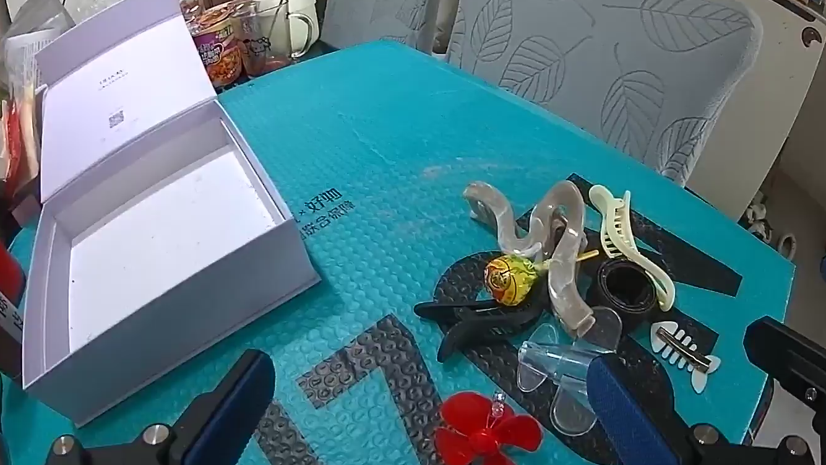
Express the location of the lollipop relative to the camera as a 3D vector in mm, with the axes being x right, y down, z forward.
Answer: (45, 19, 192)
Using a camera-centered coordinate system with x right, y down, z forward, where is the red propeller, in mm?
Answer: (27, 86, 152)
